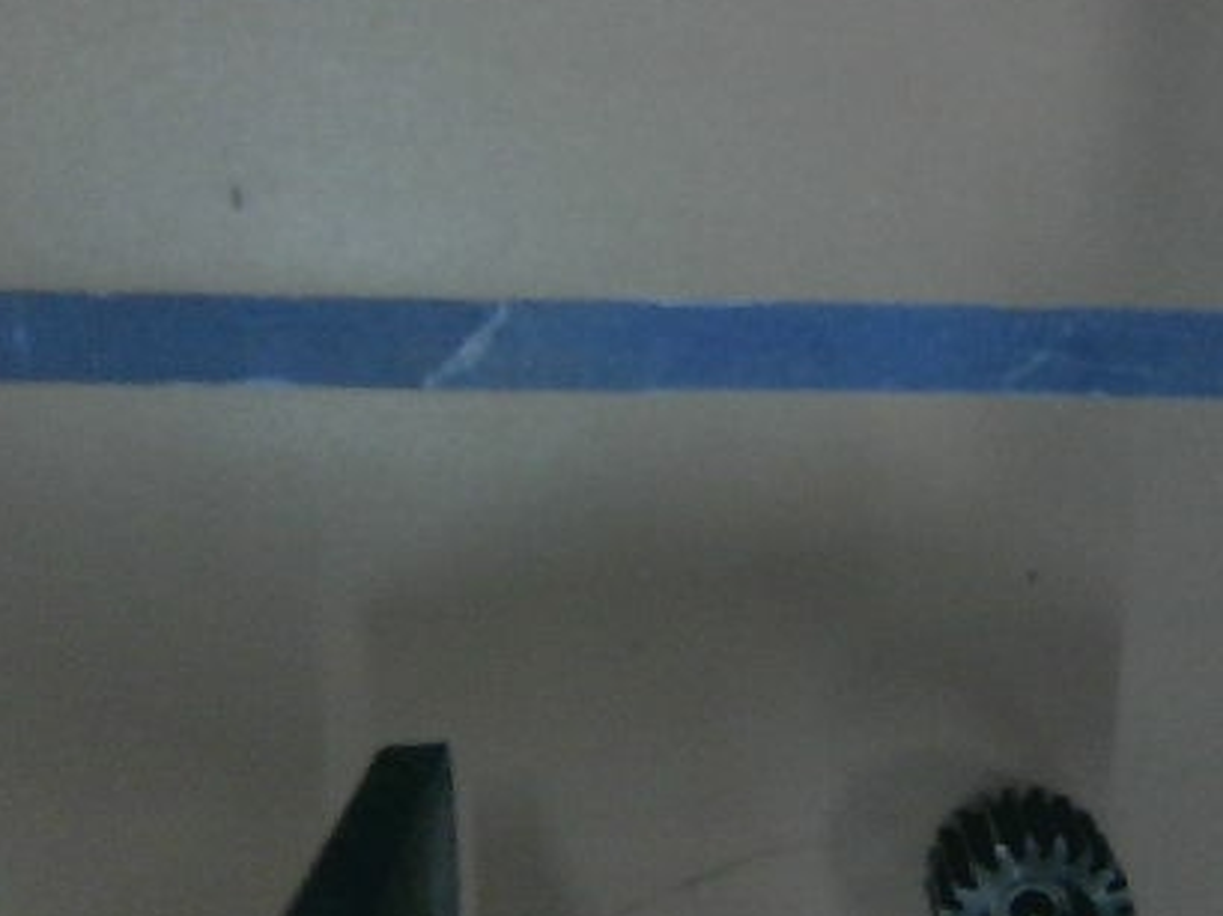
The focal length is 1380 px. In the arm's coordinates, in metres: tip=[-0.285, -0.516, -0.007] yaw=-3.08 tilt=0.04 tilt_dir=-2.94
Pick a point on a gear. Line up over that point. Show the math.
Gear: at (1033, 905)
Spot straight below the gripper: (867, 767)
Offset right in the picture ≈ 0.017 m
Offset up in the picture ≈ -0.013 m
Picture right, in the arm's axes = (cos(yaw), sin(yaw)) = (cos(-3.08), sin(-3.08)) = (-0.998, -0.062)
Picture up, in the arm's axes = (-sin(yaw), cos(yaw)) = (0.062, -0.998)
Move = offset right · picture right + offset up · picture up = 0.017 · (-0.998, -0.062) + (-0.013) · (0.062, -0.998) = (-0.018, 0.012) m
New position = tip + move = (-0.285, -0.516) + (-0.018, 0.012) = (-0.303, -0.504) m
Distance to move = √((-0.018)² + 0.012²) = 0.022 m
Already lined up (within 0.02 m)? 0.022 ≥ 0.02, so no
